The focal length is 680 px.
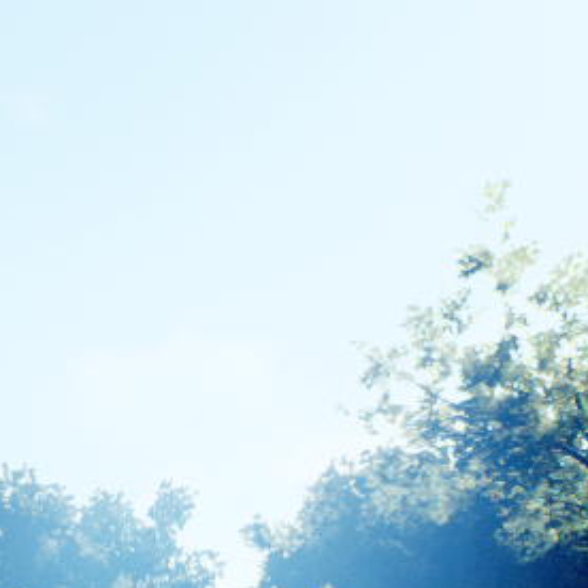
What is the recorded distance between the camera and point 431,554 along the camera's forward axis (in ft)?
252

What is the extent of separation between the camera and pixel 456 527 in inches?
3023

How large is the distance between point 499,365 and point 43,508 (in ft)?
109

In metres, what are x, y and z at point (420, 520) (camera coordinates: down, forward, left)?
(27.04, 79.26, -14.49)

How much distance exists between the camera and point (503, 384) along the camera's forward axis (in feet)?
102

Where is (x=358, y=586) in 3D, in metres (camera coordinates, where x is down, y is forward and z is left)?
(34.29, 76.06, -7.57)

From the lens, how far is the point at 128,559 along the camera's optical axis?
47501mm

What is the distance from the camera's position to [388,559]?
73.7m

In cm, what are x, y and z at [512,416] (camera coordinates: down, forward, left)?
(587, 3193, -940)

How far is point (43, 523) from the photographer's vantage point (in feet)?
149

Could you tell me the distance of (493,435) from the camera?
34.7 m

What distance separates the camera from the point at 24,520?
4621 cm

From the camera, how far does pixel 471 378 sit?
31.2 metres
